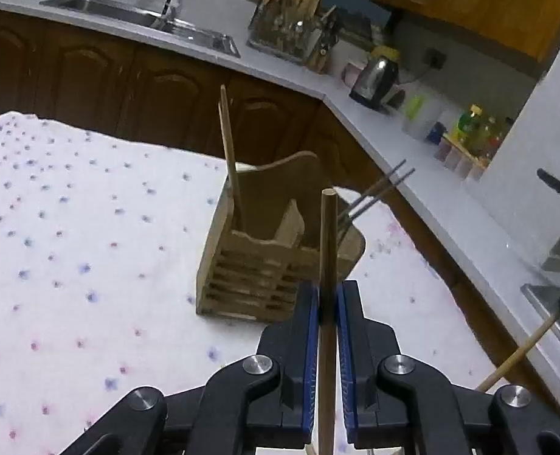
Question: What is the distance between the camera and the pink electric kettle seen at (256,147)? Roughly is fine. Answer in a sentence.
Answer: I can't find the pink electric kettle in this picture.

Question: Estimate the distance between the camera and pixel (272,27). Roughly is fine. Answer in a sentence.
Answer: The distance from the camera to pixel (272,27) comes out to 60 inches.

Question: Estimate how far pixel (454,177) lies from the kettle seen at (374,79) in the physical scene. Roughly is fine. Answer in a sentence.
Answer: A string stretched from the kettle seen at (374,79) to pixel (454,177) would measure 22 inches.

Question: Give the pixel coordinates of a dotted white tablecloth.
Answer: (37,267)

